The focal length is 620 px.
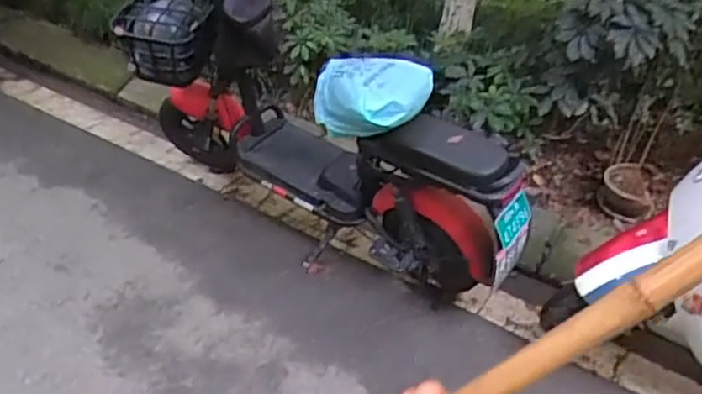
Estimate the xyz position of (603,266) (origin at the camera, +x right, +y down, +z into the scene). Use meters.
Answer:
(0.586, 0.162, 1.426)

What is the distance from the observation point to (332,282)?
1.84 m

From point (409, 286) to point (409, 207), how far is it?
0.33 m

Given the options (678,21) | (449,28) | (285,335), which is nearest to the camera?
(285,335)

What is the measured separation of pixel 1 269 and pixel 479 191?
4.511ft

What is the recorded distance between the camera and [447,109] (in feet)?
6.68

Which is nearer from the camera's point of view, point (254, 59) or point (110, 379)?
point (110, 379)

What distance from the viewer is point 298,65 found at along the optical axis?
8.097 feet

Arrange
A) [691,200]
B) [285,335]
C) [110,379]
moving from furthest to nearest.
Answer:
[285,335] > [110,379] > [691,200]

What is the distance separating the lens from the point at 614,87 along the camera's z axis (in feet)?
6.59

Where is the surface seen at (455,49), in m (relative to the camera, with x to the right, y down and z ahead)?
(0.444, -0.630, 2.616)

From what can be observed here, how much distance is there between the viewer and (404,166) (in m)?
1.54

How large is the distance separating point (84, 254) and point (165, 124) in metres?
0.53

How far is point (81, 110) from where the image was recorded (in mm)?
2564

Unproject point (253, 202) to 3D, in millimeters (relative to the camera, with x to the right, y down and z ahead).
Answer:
(-340, 21, 2149)

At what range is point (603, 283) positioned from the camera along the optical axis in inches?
55.47

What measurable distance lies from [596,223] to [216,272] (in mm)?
1294

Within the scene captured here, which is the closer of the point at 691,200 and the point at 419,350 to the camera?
the point at 691,200

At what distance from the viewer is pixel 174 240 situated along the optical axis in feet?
6.25

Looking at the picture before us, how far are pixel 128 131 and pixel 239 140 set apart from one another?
0.73 meters

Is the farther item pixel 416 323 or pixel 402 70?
pixel 416 323

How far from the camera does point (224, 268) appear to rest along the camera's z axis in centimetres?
183.3

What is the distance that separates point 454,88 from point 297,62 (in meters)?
0.65
